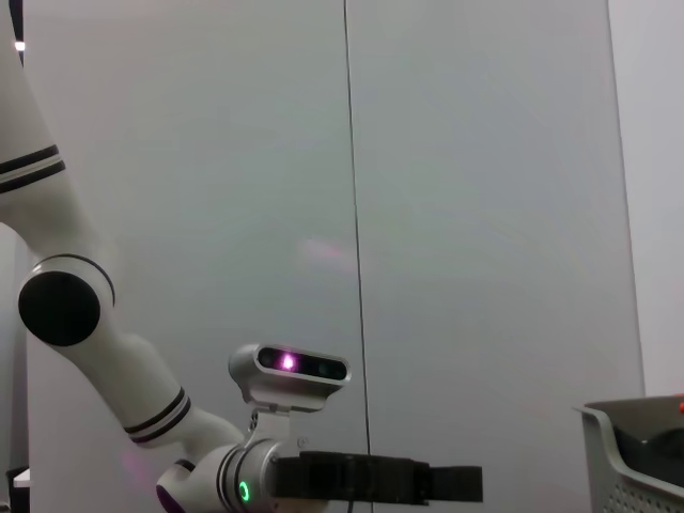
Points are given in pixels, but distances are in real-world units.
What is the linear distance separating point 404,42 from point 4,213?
0.590m

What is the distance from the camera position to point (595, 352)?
0.891 m

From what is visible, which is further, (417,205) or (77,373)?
(417,205)

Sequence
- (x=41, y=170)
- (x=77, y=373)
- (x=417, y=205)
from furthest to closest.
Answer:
(x=417, y=205), (x=77, y=373), (x=41, y=170)

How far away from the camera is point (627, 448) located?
48.1 centimetres

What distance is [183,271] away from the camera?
0.779 meters

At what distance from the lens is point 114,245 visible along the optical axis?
0.766m

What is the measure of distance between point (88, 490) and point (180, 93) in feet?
1.560

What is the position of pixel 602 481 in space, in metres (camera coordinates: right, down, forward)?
(0.192, 0.170, 0.497)

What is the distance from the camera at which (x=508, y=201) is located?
0.896 meters

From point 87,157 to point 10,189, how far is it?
0.314 metres

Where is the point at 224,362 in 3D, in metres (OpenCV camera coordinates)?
(-0.148, 0.125, 0.774)

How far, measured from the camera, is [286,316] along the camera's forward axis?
80.0 cm

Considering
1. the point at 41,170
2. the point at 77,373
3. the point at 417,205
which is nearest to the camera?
the point at 41,170

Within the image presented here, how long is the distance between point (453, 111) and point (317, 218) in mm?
248

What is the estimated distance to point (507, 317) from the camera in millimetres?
869

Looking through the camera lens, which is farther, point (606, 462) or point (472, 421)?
point (472, 421)

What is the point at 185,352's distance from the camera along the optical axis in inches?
30.12

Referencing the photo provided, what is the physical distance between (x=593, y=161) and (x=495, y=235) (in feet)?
0.636

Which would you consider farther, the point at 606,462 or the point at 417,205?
the point at 417,205

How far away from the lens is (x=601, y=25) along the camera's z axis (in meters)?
0.976

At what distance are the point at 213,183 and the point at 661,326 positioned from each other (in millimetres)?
618

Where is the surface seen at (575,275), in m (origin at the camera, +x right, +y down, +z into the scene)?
(0.314, 0.024, 0.903)
